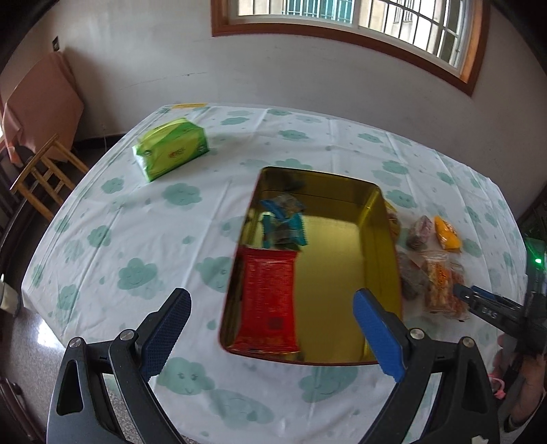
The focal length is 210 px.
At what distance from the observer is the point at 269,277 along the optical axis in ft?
0.70

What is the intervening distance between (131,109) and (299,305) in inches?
73.43

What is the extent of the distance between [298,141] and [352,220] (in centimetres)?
22.1

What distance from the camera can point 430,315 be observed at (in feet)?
0.70

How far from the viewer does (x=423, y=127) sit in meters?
0.93

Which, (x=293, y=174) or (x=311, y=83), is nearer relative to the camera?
(x=293, y=174)

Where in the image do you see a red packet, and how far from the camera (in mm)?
[270,300], 199 mm

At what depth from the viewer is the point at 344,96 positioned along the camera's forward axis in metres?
0.95

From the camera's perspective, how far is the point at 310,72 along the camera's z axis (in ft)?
2.92

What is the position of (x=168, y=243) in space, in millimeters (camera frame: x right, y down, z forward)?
(-144, 16, 268)

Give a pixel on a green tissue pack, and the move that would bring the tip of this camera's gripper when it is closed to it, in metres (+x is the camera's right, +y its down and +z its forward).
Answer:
(171,147), offset (-0.182, -0.188, 0.197)

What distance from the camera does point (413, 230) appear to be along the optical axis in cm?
27.3

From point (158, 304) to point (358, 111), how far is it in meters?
1.28

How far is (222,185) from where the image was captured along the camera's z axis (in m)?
0.33

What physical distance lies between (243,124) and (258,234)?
321 mm

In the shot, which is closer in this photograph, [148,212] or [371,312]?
[371,312]

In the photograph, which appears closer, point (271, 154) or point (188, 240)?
point (188, 240)

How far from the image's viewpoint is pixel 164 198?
31.5 cm

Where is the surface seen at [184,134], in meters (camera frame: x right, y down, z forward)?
(-0.161, -0.179, 0.333)
